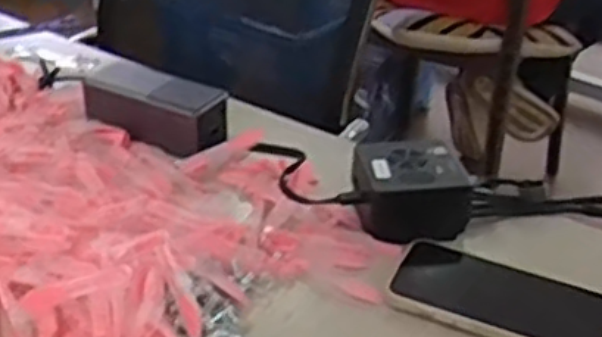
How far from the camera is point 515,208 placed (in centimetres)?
69.0

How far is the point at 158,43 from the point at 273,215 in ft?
3.802

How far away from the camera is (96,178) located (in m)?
0.667

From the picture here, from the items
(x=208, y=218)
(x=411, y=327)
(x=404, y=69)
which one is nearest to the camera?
(x=411, y=327)

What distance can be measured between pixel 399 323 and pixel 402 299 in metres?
0.018

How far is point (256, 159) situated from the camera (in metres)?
0.722

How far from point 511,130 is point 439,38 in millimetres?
392

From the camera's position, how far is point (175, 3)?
1.757 metres

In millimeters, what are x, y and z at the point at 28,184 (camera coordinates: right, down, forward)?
(-205, 12, 651)

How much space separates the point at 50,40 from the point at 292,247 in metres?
0.420

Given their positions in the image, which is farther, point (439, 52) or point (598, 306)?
point (439, 52)

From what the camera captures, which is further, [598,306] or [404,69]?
[404,69]

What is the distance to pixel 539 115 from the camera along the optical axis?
6.306 feet

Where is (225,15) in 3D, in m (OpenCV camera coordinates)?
(-0.156, -0.317, 1.800)

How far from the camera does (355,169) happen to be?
669 millimetres

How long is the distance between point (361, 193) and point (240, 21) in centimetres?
120.6

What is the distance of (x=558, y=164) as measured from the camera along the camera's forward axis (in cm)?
208.0

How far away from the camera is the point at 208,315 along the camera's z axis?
0.560 m

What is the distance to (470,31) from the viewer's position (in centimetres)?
162.3

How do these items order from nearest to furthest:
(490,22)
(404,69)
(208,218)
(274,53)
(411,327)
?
(411,327) → (208,218) → (490,22) → (274,53) → (404,69)

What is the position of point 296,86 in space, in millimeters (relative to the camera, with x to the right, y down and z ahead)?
(-9, -172, 1817)

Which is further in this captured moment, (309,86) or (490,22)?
(309,86)

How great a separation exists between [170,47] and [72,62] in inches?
34.93
